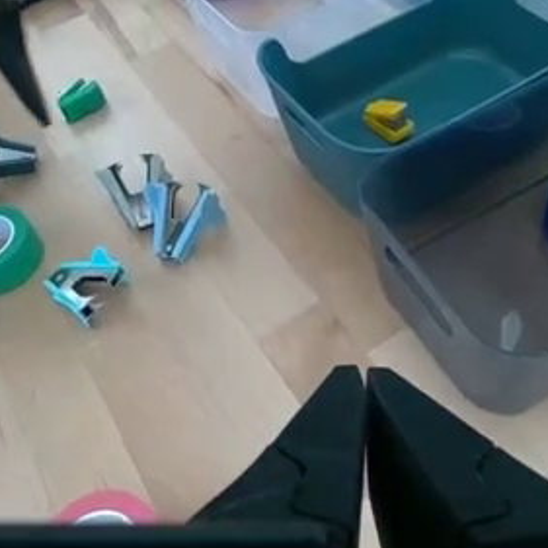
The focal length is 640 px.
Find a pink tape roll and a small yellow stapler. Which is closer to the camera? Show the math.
Pink tape roll: pixel (108, 506), depth ~ 31.2 cm
Small yellow stapler: pixel (385, 119), depth ~ 45.8 cm
Depths: 31.2 < 45.8
Closer: pink tape roll
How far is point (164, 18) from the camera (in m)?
0.60
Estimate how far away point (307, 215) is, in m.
0.43
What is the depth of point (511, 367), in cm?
28.9
